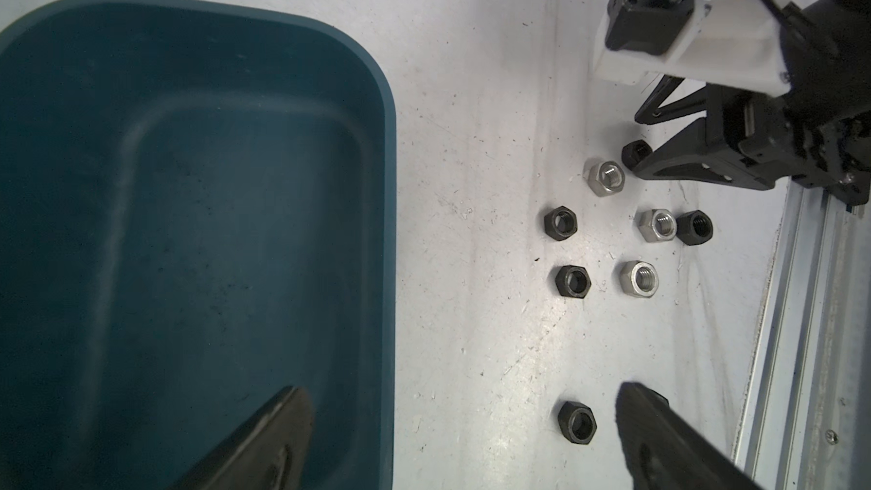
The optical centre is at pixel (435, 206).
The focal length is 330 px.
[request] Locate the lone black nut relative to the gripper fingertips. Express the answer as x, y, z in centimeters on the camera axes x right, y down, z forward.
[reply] [8.0, 7.7, 11.7]
